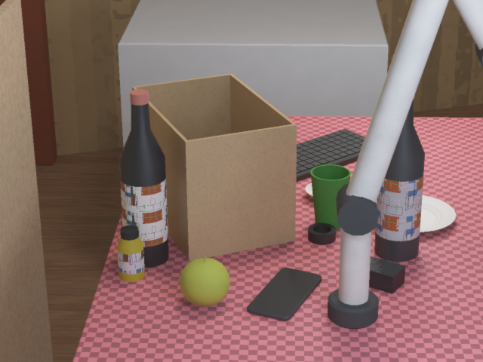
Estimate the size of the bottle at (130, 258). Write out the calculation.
True span ≈ 9.3 cm
Edges: (129, 225), (132, 281)
Apparent span = √((132 − 129)² + (281 − 225)²) = 56 px
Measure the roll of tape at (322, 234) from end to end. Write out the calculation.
True span ≈ 4.8 cm
Edges: (308, 234), (335, 234)
Apparent span = 335 − 308 = 27 px
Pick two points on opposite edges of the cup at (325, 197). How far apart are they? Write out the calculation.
True span ≈ 11.0 cm
Edges: (320, 223), (332, 164)
Apparent span = √((332 − 320)² + (223 − 164)²) = 60 px
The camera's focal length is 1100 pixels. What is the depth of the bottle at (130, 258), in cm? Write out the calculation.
Depth = focal length × true span / apparent span = 1100 × 9.3 / 56 = 182.7 cm
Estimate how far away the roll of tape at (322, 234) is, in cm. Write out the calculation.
Depth = focal length × true span / apparent span = 1100 × 4.8 / 27 = 195.6 cm
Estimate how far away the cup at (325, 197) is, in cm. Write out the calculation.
Depth = focal length × true span / apparent span = 1100 × 11.0 / 60 = 201.7 cm
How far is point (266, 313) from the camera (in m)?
1.704
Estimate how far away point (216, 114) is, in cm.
212.7
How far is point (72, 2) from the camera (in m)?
4.097
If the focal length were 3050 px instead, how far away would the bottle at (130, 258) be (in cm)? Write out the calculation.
Depth = focal length × true span / apparent span = 3050 × 9.3 / 56 = 506.5 cm
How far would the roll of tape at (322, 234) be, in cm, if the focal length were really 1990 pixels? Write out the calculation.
Depth = focal length × true span / apparent span = 1990 × 4.8 / 27 = 353.8 cm
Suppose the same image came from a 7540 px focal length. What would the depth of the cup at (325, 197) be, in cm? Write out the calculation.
Depth = focal length × true span / apparent span = 7540 × 11.0 / 60 = 1382.3 cm
